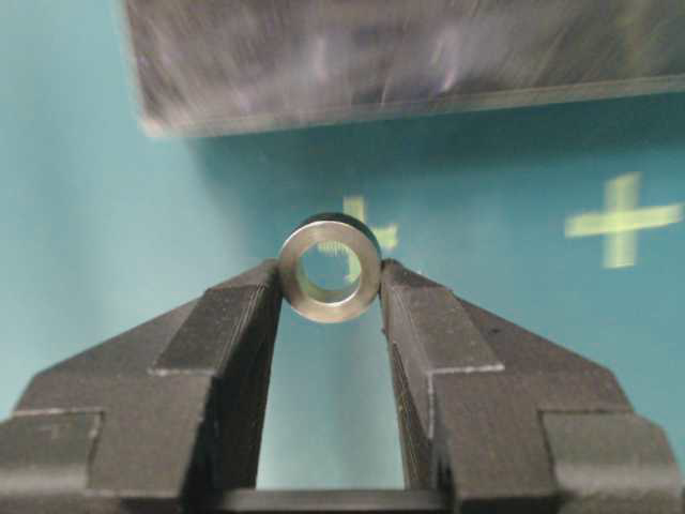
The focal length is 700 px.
* **est. distance the spot at pixel (46, 174) to the metal plate at (352, 54) (millimeters):** 101
* **sensor-to-spot at pixel (269, 437) distance (millimeters):** 226
* **range to the washer at (330, 268) (millimeters):** 208
* **Distance (the washer at (330, 268), the spot at pixel (450, 145)) (millimeters):** 50
* **estimated 3D distance, the spot at pixel (269, 437) to the spot at pixel (261, 287) (millimeters):** 108
